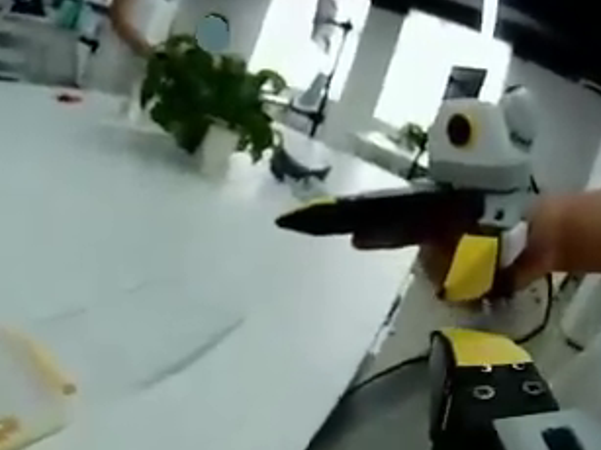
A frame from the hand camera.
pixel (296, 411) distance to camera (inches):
15
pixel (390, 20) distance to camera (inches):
210
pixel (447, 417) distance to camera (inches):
3
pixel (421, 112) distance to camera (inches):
211
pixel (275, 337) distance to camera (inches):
19
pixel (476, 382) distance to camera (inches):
4
